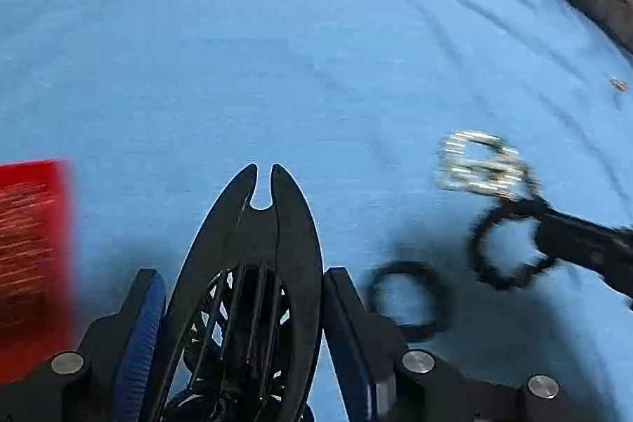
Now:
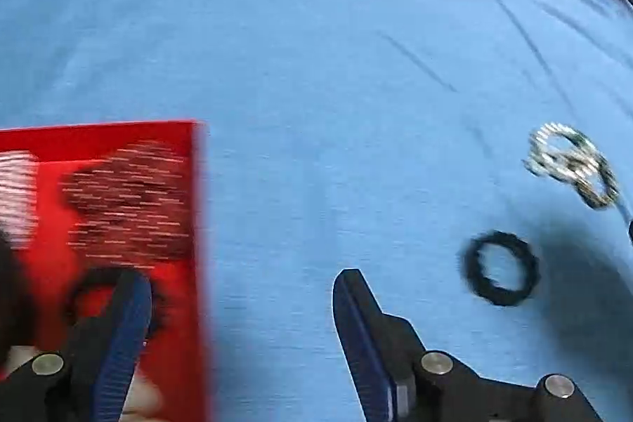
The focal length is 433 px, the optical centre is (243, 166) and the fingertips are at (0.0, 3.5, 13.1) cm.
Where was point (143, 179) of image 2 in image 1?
[5, 229]
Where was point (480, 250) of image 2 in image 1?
[382, 283]
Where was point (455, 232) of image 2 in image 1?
[353, 264]
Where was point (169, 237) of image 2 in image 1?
[28, 293]
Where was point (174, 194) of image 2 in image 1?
[34, 243]
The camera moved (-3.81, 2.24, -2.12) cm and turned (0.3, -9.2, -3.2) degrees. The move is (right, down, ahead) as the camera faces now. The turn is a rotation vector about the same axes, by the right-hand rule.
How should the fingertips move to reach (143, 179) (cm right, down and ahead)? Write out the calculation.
In image 1: (5, 229)
Lens distortion: too large to triangulate
Depth by eye ≈ 24.4 cm
Right of the camera = (x − centre x) × depth / focal length = (143 − 243) × 24.4 / 433 = -5.6 cm
Down from the camera = (y − centre y) × depth / focal length = (179 − 166) × 24.4 / 433 = 0.7 cm
From the fingertips = (right, down, depth) − fingertips = (-5.6, 0.7, 24.4) − (0.0, 3.5, 13.1) = (-5.6, -2.8, 11.3) cm
Between the fingers? no
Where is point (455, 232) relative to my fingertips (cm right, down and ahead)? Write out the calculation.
In image 1: (353, 264)
Lens distortion: large, but it mostly cancels out here
Corrected for the turn = (353, 264) rotated by (-0.3, 9.2, 3.2) degrees = (425, 280)
Parallax in y = 280 − 232 = 48 px
Pixels from centre = 280 − 166 = 114 px
Depth = (focal length × move down − pixels from centre × move ahead) / parallax = (433 × 2.24 − 114 × (-2.12)) / 48 = (969.92 − (-241.68)) / 48 = 1211.6 / 48 = 25.2 cm
Right of the camera ≈ 13.6 cm
Down from the camera ≈ 4.2 cm
From the fingertips = (right, down, depth) − fingertips = (13.6, 4.2, 25.2) − (0.0, 3.5, 13.1) = (13.6, 0.7, 12.1) cm
Between the fingers? no
